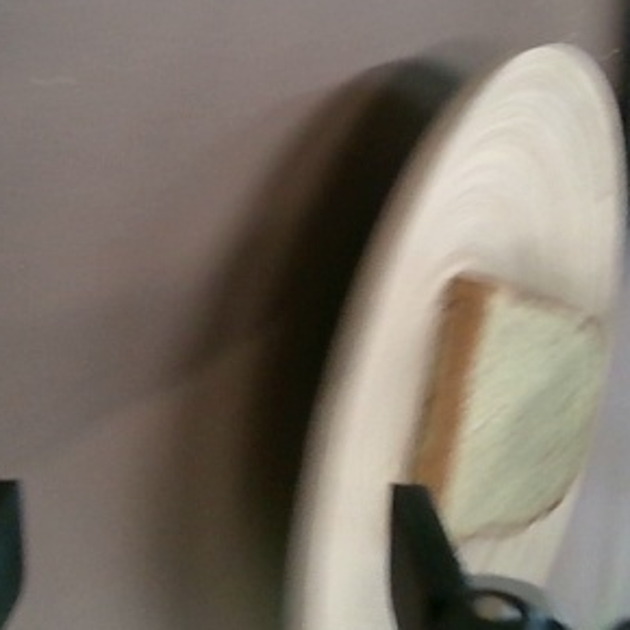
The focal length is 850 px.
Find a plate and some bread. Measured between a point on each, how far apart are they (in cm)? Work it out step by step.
Plate: at (513, 187), depth ≈ 35.5 cm
Bread: at (507, 416), depth ≈ 35.3 cm
Gap in the image plane ≈ 9.6 cm
Depth gap = 35.5 − 35.3 = 0.2 cm
Straight-line distance = √(gap in the image plane² + depth gap²) = √(9.6² + 0.2²) = 9.6 cm
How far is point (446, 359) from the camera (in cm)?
31.9
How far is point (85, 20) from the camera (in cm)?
19.2
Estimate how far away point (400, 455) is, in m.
0.309
